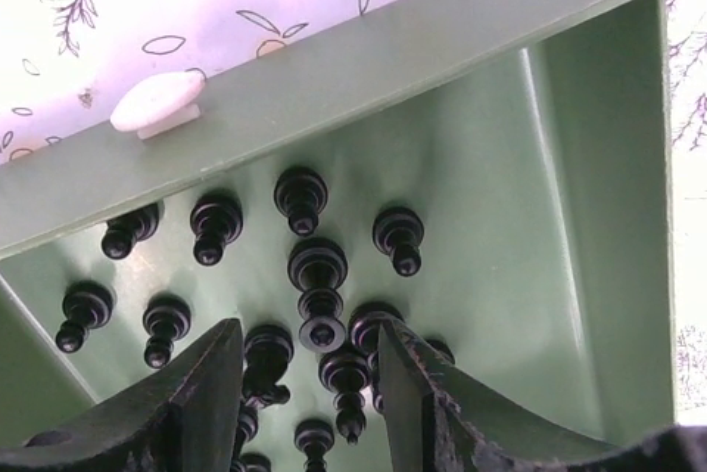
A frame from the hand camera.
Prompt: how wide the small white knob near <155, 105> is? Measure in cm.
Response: 1.1cm

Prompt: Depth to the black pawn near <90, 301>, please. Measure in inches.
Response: 7.2in

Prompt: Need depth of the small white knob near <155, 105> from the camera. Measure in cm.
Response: 11.5cm

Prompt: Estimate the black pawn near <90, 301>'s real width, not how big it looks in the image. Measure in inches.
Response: 0.5in

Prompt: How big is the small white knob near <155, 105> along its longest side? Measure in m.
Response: 0.021m

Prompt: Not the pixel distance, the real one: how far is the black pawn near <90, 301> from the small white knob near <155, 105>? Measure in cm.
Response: 9.0cm

